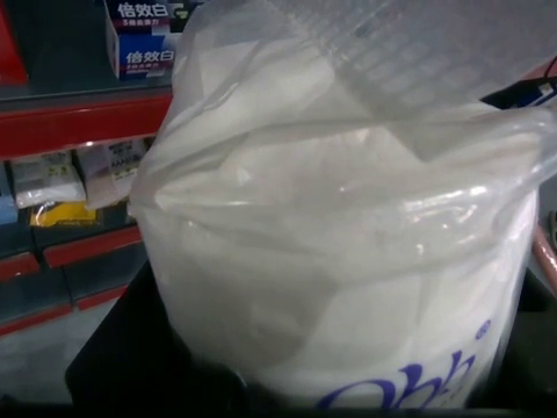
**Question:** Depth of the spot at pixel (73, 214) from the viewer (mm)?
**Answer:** It's roughly 680 mm from the lens.

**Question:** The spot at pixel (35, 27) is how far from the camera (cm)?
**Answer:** It's about 32.8 cm away.

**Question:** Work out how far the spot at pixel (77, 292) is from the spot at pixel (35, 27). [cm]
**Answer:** About 85.0 cm.

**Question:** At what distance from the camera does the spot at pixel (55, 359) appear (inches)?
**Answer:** The depth is 40.2 in.

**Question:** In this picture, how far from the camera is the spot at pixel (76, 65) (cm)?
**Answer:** Approximately 32.9 cm.

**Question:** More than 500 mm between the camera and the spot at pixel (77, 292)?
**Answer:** yes

